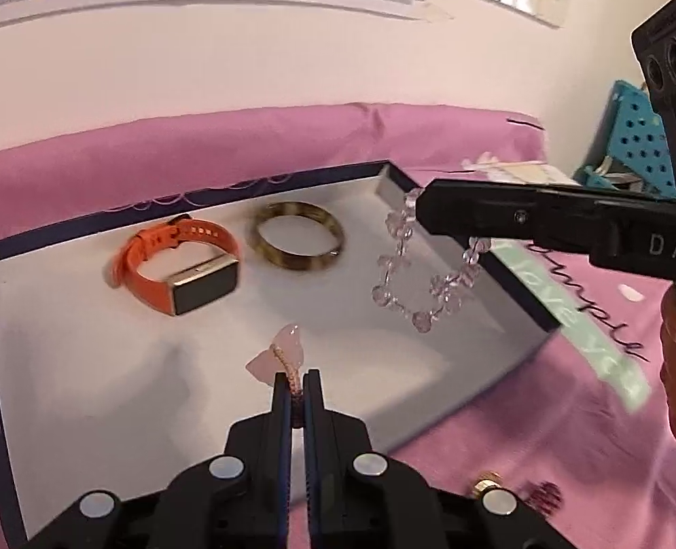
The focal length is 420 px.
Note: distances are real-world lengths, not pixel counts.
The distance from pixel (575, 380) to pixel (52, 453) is 30.3 centimeters.
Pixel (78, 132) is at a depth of 25.1 centimeters.
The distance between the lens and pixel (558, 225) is 11.8 centimeters.
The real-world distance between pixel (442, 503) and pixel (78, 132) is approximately 31.4 centimeters.
